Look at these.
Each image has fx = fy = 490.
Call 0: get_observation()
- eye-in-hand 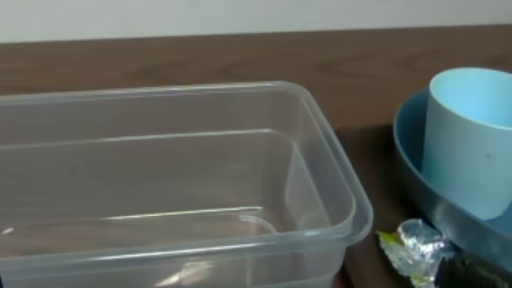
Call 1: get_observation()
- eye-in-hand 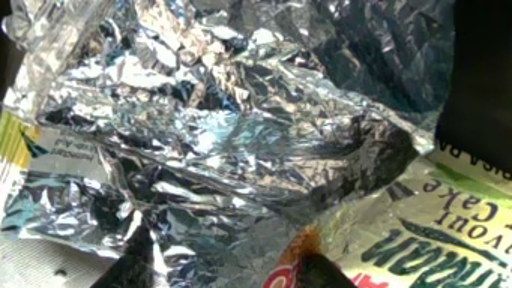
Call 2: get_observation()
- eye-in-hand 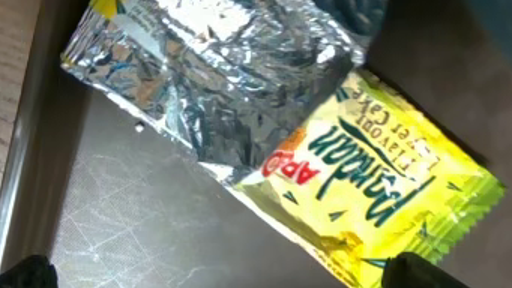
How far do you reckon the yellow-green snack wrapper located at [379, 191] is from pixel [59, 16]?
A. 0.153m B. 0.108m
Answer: B
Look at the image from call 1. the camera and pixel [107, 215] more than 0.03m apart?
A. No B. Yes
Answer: B
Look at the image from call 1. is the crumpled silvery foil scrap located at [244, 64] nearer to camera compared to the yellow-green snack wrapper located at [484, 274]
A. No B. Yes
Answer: B
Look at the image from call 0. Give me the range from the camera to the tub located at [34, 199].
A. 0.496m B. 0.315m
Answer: B
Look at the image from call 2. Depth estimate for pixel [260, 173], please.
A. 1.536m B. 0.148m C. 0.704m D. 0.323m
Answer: B
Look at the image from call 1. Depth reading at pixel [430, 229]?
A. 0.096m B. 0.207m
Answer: A
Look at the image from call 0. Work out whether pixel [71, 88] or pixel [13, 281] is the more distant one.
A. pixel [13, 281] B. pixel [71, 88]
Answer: B
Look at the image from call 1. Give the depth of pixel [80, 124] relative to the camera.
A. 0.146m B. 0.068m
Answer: B
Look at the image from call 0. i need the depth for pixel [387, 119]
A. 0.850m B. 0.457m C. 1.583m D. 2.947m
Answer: B
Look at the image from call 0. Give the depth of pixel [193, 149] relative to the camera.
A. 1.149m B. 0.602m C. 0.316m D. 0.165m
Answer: C
